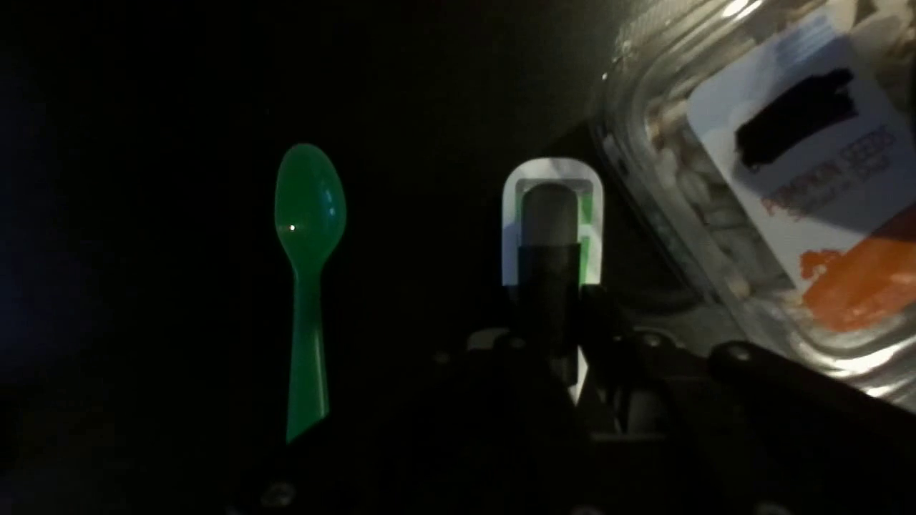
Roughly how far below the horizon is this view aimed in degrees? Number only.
82
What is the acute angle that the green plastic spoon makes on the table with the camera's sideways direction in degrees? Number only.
90
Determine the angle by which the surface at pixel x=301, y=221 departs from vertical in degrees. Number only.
87
